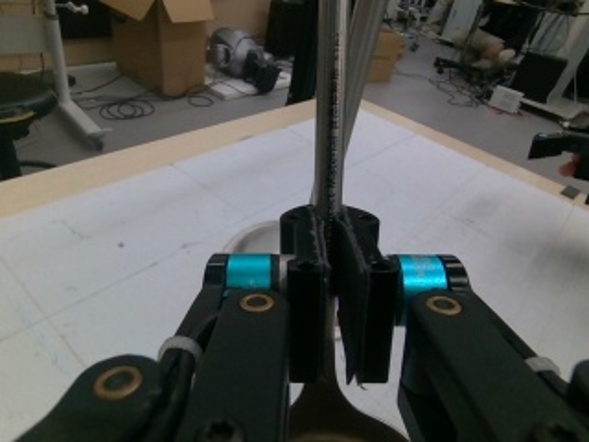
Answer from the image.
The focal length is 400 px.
Question: Work out how much farther the point at (238,89) lies from the camera than the point at (50,302) does.
Answer: 2143 millimetres.

Question: How far into the scene is the point at (78,358), counting from the camera?
Answer: 257 millimetres.

Question: Give me the direct distance from the point at (461,194) to the point at (525,323).
Answer: 218 millimetres.

Question: is the point at (461,194) nearer to camera compared to the point at (87,102)
Answer: Yep.

Question: What's the as-the-crow-flies distance from the point at (50,302) to the point at (532,41)?
Answer: 3788 millimetres.

Question: Estimate the distance between the camera and the point at (532,41).
Answer: 3127 millimetres.

